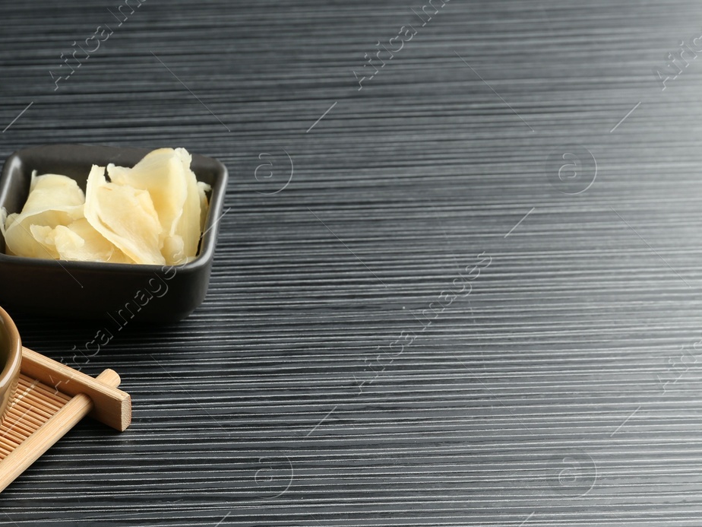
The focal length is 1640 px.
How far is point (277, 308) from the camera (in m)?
0.608
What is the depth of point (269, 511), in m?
0.529
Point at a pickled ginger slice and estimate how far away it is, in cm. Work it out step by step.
Location: (124, 217)
Edges: (89, 178), (163, 264)
Size in the image = sqrt((163 - 89)^2 + (264 - 178)^2) = 113 px
True size: about 4.0 cm
Distance = focal length * true size / size in the image = 1640 * 4.0 / 113 = 58.1 cm
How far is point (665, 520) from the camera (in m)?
0.527
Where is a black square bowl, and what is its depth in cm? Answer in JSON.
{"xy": [93, 276], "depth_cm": 56.6}
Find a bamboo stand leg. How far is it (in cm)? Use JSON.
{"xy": [14, 467], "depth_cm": 52.1}
